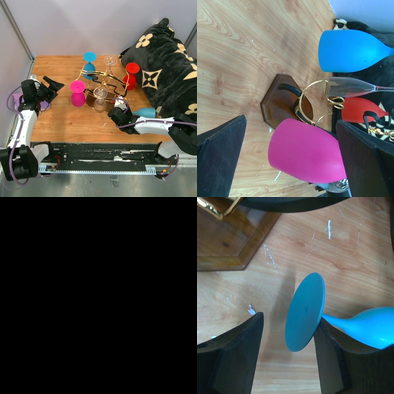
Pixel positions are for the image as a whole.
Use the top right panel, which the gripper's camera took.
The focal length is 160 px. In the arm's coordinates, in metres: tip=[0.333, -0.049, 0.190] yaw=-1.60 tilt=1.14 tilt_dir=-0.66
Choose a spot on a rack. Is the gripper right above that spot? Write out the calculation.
Rack: pixel (280, 100)
Going straight down, the gripper lands at: (202, 105)
Gap right in the image: about 0.172 m
Gap up in the image: about 0.005 m
Image right, in the arm's axes = (cos(yaw), sin(yaw)) = (cos(-1.60), sin(-1.60)) = (-0.029, -1.000)
Image up, in the arm's axes = (-sin(yaw), cos(yaw)) = (1.000, -0.029)
Move = gap right * image right + gap up * image up = 0.172 * (-0.029, -1.000) + 0.005 * (1.000, -0.029) = (0.000, -0.172) m
Goal = tip + move = (0.333, -0.049) + (0.000, -0.172) = (0.333, -0.221) m
Length of the move = sqrt(0.000^2 + (-0.172)^2) = 0.172 m
Lined up (within 0.02 m)? 0.172 >= 0.02, so no
